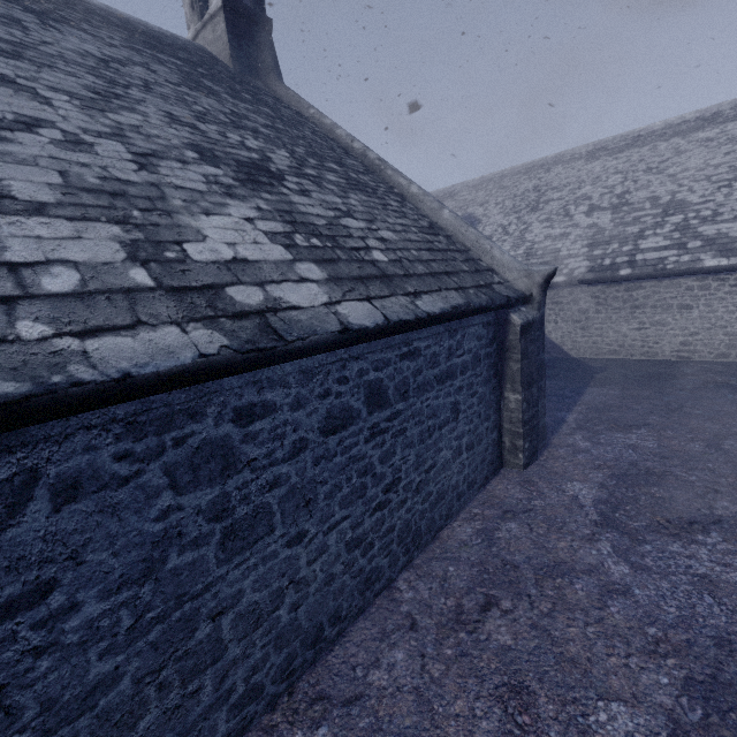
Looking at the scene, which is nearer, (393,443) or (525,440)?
(393,443)

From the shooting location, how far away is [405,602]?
3820mm

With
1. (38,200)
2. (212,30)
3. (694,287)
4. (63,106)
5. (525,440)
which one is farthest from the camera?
(694,287)

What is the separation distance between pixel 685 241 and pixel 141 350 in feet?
51.5

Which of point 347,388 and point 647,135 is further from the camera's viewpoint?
point 647,135

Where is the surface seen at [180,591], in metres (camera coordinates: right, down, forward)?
(-1.21, 1.44, 2.38)

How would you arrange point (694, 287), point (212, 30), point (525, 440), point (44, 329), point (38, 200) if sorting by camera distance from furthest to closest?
point (694, 287)
point (212, 30)
point (525, 440)
point (38, 200)
point (44, 329)

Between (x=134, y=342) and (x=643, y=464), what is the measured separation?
23.5 ft

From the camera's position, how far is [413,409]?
167 inches

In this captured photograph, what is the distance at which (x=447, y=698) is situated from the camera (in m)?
2.89

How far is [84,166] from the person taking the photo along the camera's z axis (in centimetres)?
308

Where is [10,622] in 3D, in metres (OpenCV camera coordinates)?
(-1.73, 1.23, 1.78)

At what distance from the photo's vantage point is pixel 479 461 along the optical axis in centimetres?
565

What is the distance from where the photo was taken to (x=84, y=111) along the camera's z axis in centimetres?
374

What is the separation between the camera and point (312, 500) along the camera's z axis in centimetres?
318

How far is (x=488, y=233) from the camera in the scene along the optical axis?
17.7 meters

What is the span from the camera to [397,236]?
5410 mm

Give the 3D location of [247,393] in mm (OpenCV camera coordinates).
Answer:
(-877, 179, 2660)

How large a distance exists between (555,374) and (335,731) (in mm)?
11405

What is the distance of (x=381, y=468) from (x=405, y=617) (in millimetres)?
1456

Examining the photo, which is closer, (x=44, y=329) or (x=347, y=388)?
(x=44, y=329)

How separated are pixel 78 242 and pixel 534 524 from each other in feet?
18.2

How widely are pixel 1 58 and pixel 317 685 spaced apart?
668 centimetres
